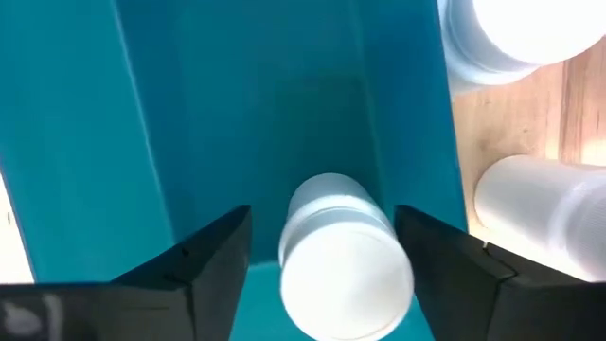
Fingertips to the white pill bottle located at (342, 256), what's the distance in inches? 1.1 in
